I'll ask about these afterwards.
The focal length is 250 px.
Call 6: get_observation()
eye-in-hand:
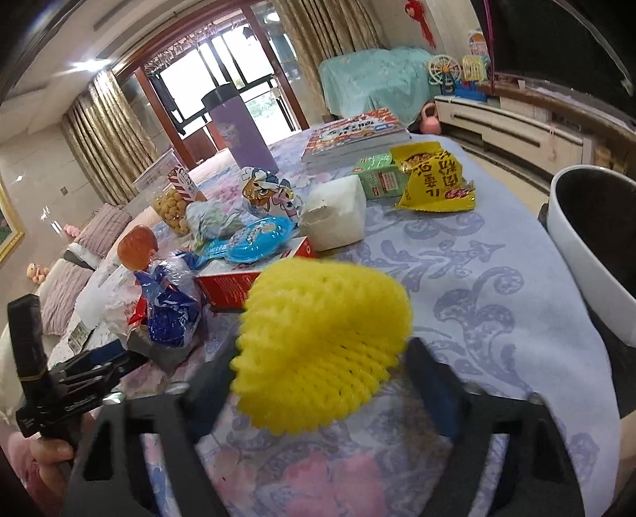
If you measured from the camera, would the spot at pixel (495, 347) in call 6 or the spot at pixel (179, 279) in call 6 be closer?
the spot at pixel (495, 347) in call 6
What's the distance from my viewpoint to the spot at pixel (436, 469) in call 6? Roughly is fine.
7cm
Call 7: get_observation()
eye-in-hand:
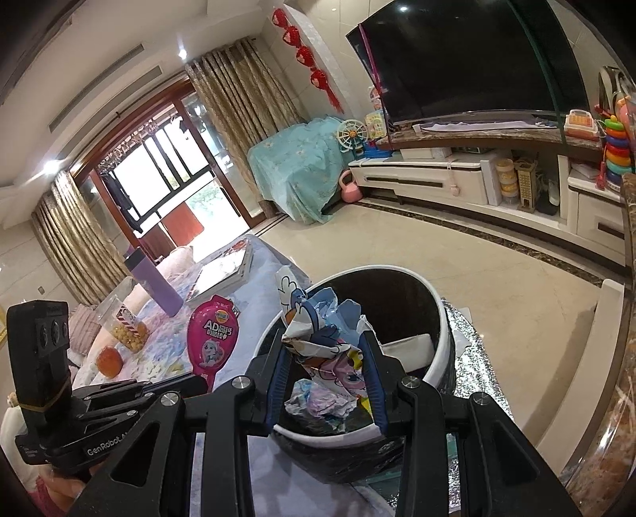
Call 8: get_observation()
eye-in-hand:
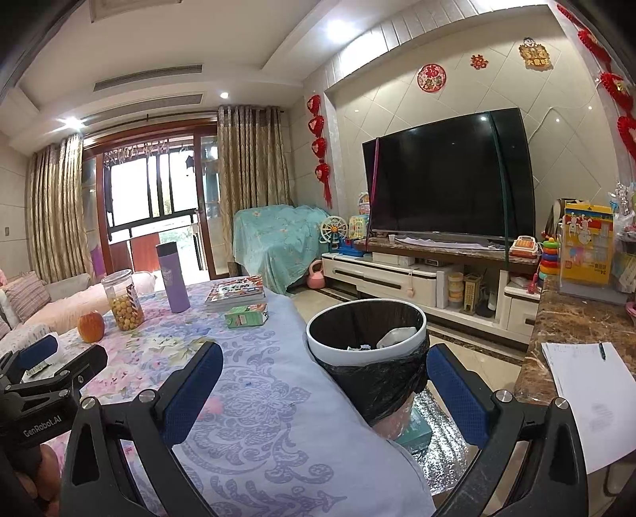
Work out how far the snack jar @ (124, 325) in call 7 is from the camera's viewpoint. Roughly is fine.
47cm
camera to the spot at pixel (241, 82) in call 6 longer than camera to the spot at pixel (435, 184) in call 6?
yes
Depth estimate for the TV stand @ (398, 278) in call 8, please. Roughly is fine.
145cm
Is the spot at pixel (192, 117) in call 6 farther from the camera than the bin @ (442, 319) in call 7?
yes
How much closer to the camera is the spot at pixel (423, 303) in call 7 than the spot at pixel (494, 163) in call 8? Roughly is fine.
71cm
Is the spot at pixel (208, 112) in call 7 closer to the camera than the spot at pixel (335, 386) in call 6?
no
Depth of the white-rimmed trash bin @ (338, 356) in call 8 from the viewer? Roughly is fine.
32cm
